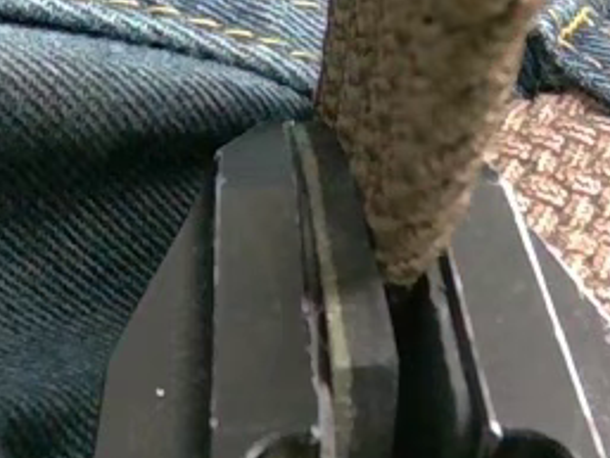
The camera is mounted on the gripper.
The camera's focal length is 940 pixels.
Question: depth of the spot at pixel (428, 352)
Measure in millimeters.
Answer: Approximately 64 millimeters

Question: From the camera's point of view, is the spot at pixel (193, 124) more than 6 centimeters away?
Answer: Yes

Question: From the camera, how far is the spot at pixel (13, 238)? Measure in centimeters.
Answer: Approximately 8.5 centimeters

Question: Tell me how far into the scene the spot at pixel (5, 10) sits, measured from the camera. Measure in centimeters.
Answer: Approximately 8.6 centimeters

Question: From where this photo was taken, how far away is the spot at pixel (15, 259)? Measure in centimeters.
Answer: Approximately 8.6 centimeters

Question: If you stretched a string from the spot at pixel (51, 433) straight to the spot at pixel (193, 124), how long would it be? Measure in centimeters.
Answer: Approximately 3.1 centimeters

